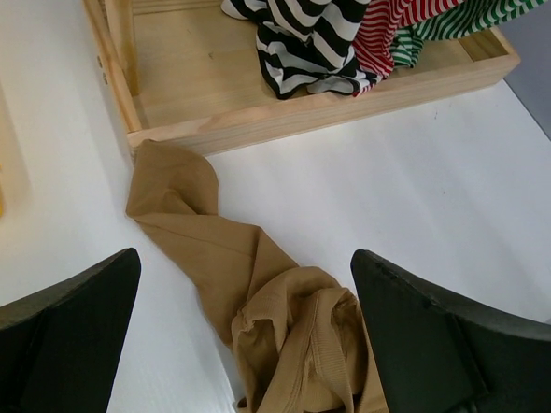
Operator: With the gripper held fixed, is a leftward move what the black-and-white striped garment at [309, 24] needs to line up with it?
A) Yes
B) No
Robot: A) Yes
Operator: If the gripper moves 0.2 metres forward, will its fingertips overshoot the black-and-white striped garment at [309, 24]?
A) No
B) Yes
Robot: A) No
